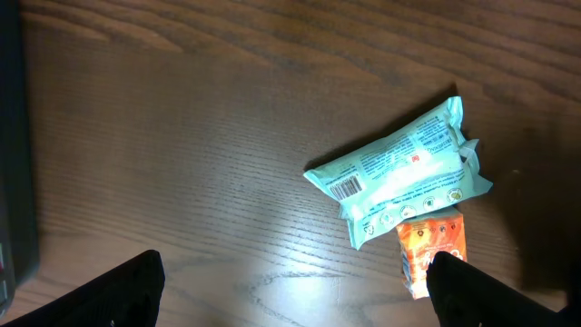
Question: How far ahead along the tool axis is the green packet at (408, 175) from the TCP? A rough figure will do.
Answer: 0.13 m ahead.

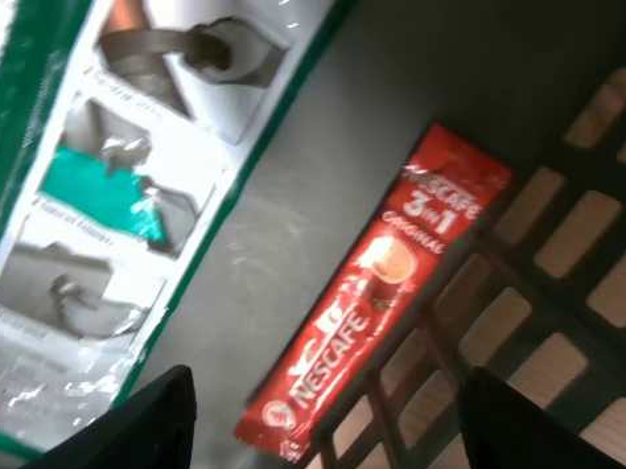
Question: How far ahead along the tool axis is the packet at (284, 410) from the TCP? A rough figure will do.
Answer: 0.06 m ahead.

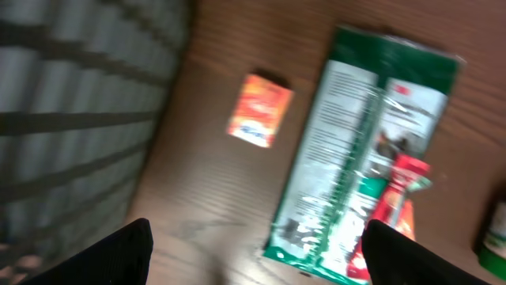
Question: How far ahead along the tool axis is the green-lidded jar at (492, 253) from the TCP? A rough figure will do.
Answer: 0.15 m ahead.

